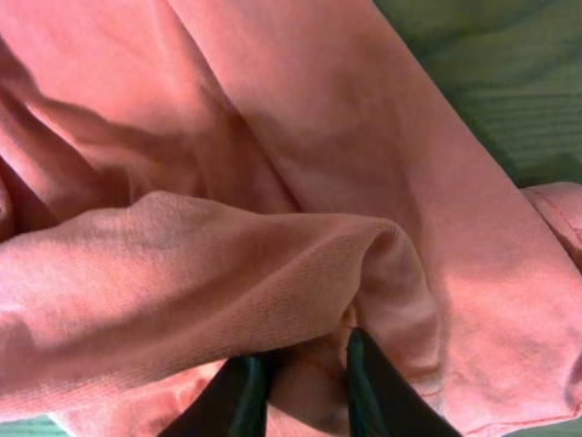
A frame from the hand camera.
Prompt: Less than 0.045 m between the lens and the spot at <209, 397>? Answer yes or no.
Response: No

Prompt: Say which is more distant from the camera: the spot at <157, 123> or the spot at <29, 268>.
Response: The spot at <157, 123>

Prompt: Camera distance of the spot at <75, 351>?
Response: 0.112 m

Prompt: The spot at <261, 385> or the spot at <75, 196>, farther from camera?
Response: The spot at <75, 196>

Prompt: Report the depth value at the spot at <222, 281>.
Response: 0.105 m

Prompt: Give the 3D distance separating the spot at <209, 397> and the spot at <75, 196>.
Response: 0.103 m

